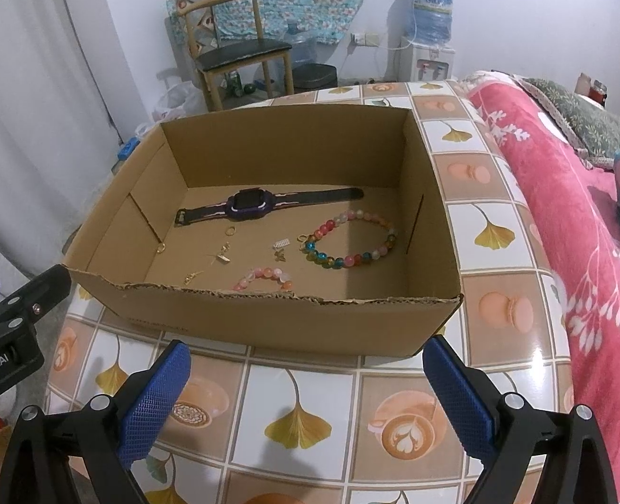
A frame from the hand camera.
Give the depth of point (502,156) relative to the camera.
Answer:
14.5 in
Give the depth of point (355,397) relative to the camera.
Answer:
8.6 in
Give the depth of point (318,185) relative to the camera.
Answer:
14.5 in
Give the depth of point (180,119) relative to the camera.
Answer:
12.1 in
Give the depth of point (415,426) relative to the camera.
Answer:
7.8 in
